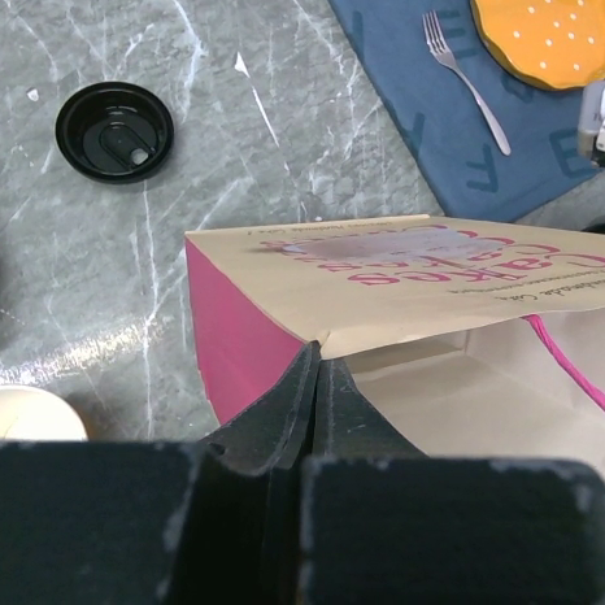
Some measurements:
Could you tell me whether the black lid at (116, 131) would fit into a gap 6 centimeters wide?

no

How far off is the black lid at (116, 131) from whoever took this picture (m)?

I'd say 0.424 meters.

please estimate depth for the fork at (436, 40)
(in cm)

52.6 centimeters or so.

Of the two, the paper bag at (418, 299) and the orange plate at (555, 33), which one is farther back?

The orange plate is further away.

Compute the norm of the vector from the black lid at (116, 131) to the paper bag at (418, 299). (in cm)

Approximately 36.1 centimeters.

